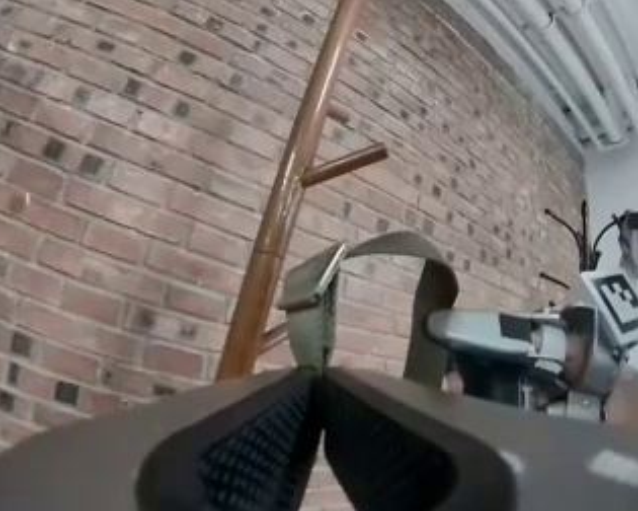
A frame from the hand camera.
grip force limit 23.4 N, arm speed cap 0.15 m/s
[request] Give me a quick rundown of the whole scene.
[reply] Two gripper fingers at the bottom are closed on a grey-green strap loop with a metal buckle. A brown wooden pole with pegs leans across the view in front of a brick wall. On the right there's some robotic-looking hardware with a black and white marker, and white pipes run along the ceiling above it.
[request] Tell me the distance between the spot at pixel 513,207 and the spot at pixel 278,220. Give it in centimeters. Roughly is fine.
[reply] Roughly 115 centimetres.
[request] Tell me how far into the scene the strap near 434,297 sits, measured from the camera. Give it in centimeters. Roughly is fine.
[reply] Roughly 23 centimetres.
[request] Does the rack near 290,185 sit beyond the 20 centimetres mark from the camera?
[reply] Yes.
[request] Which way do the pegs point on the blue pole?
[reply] Pole's brown, not blue; pegs stick out sideways.
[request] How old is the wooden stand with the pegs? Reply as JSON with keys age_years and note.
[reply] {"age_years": null, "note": "can't tell the age from a photo"}
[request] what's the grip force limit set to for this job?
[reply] The grip force limit is 23.4 N.
